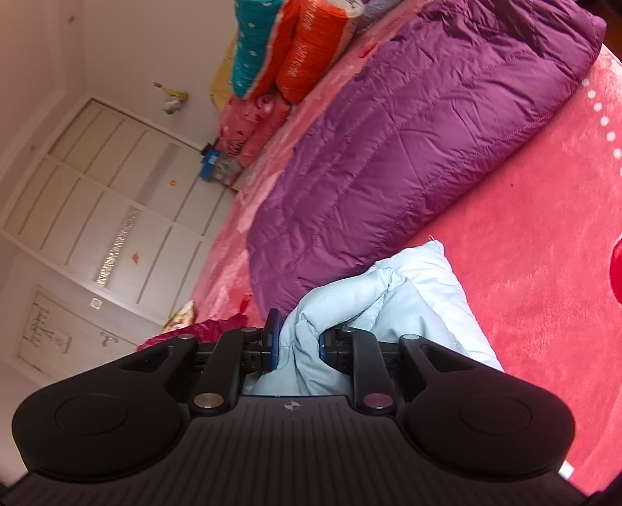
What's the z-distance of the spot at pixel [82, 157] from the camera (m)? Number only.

2.110

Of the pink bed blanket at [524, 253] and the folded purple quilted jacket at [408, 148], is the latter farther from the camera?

Yes.

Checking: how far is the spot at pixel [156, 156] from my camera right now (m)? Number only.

2.459

